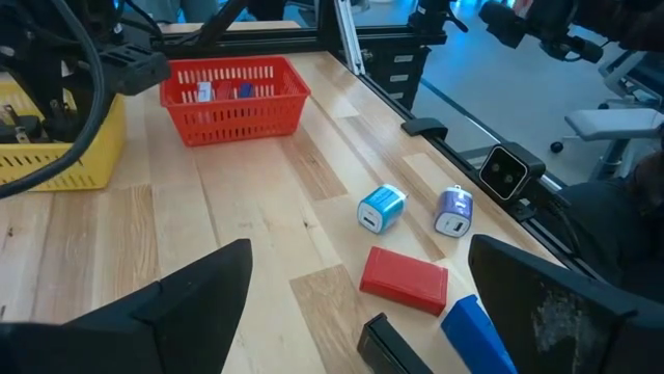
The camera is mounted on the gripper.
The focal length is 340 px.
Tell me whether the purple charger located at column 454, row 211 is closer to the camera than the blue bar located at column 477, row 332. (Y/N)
N.
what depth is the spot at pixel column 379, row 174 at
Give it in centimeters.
36.8
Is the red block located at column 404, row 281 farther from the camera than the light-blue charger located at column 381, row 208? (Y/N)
N.
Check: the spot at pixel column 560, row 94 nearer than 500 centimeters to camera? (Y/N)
Y.
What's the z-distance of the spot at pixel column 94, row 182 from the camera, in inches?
11.6
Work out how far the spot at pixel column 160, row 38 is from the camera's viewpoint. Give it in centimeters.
52.6
